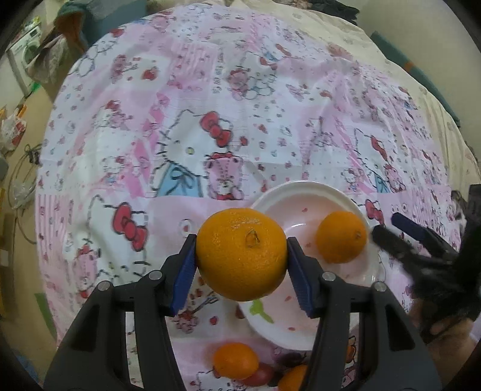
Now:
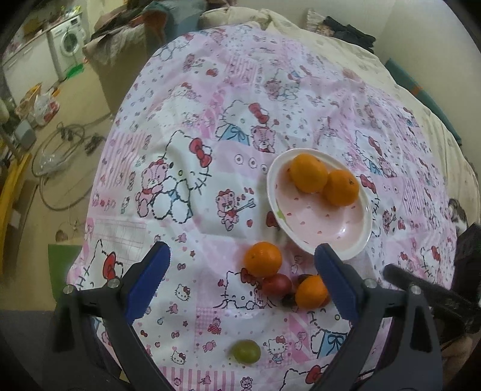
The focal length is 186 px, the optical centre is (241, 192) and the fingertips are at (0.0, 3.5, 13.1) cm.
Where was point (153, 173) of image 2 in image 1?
[82, 267]
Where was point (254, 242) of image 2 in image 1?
[224, 338]
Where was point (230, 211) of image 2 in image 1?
[185, 313]
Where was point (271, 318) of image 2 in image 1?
out of view
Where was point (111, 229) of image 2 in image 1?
[70, 323]
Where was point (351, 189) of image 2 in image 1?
[356, 243]
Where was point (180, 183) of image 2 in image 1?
[115, 279]
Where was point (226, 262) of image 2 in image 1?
[194, 363]
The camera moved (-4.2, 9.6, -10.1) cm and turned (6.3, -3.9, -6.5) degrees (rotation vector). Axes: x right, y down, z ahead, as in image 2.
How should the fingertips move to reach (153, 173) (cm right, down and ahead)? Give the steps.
In image 1: (82, 267)
Lens distortion: too large to triangulate
Depth ~ 22.7 cm
Right of the camera ~ -11.8 cm
Down from the camera ~ -2.6 cm
Offset = (right, down, depth) - fingertips = (-11.8, -2.6, 22.7) - (0.0, 3.5, 13.1) = (-11.8, -6.1, 9.6) cm
Between the fingers? no
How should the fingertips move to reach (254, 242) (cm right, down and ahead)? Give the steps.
In image 1: (224, 338)
Lens distortion: too large to triangulate
Depth ~ 22.8 cm
Right of the camera = (x - centre x) * depth / focal length = (254 - 241) * 22.8 / 186 = 1.6 cm
Down from the camera = (y - centre y) * depth / focal length = (242 - 192) * 22.8 / 186 = 6.1 cm
Offset = (right, down, depth) - fingertips = (1.6, 6.1, 22.8) - (0.0, 3.5, 13.1) = (1.6, 2.6, 9.7) cm
Between the fingers? no
